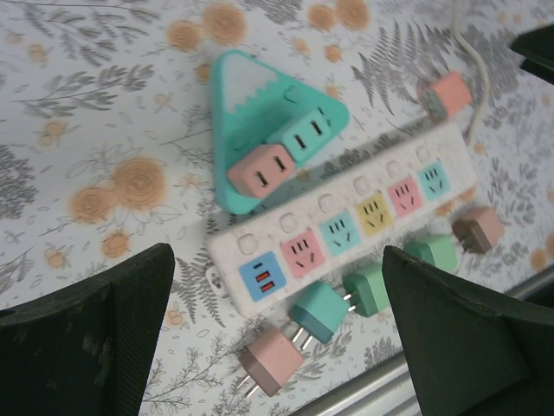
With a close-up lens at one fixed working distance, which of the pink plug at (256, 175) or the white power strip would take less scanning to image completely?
the pink plug
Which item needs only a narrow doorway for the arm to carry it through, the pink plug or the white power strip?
the pink plug
